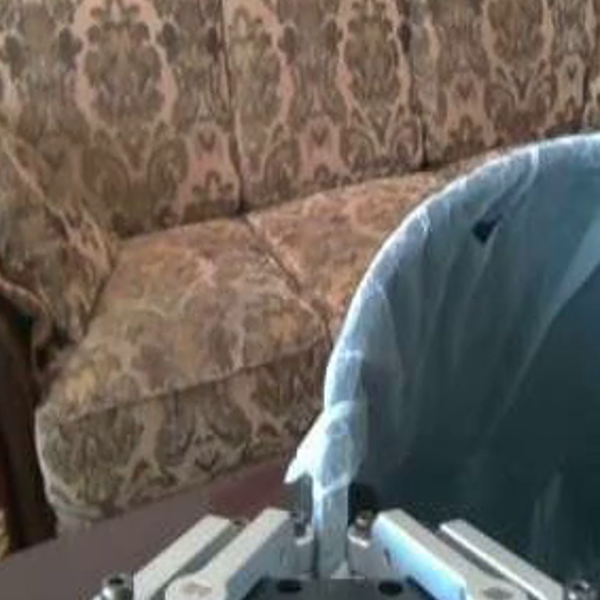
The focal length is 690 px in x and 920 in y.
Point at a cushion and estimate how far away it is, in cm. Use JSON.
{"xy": [191, 380], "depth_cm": 120.9}
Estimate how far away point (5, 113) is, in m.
1.594
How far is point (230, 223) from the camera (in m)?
1.740
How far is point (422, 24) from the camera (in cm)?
193.9
